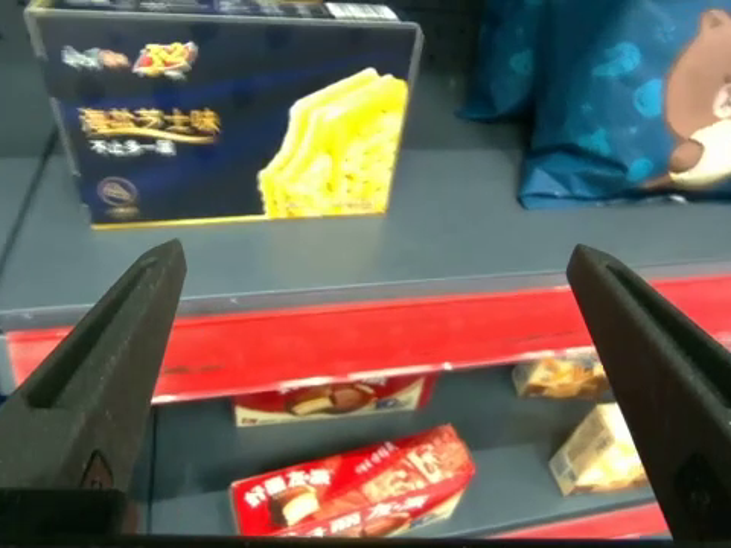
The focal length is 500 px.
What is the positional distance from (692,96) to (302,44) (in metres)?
0.241

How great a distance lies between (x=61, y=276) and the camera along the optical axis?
231mm

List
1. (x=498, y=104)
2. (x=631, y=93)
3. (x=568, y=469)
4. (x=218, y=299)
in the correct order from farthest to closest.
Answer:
1. (x=568, y=469)
2. (x=498, y=104)
3. (x=631, y=93)
4. (x=218, y=299)

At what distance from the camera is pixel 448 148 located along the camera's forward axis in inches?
14.79

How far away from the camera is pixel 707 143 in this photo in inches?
12.55

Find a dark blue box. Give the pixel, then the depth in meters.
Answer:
(226, 124), 0.238 meters

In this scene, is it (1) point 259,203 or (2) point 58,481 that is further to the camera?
(1) point 259,203

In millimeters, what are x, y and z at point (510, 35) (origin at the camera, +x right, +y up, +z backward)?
(113, 186, -388)

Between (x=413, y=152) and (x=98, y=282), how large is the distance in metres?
0.231

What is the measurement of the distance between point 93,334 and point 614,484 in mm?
748

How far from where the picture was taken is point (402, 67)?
0.797 feet

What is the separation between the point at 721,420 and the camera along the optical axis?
73mm

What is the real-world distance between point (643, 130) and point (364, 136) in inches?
6.93

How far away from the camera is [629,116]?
303 mm

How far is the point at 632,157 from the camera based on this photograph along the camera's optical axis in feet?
1.021

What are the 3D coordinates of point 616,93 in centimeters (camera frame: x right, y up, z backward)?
(15.0, 10.8, -29.9)

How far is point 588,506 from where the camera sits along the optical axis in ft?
2.182

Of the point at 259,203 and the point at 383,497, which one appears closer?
the point at 259,203
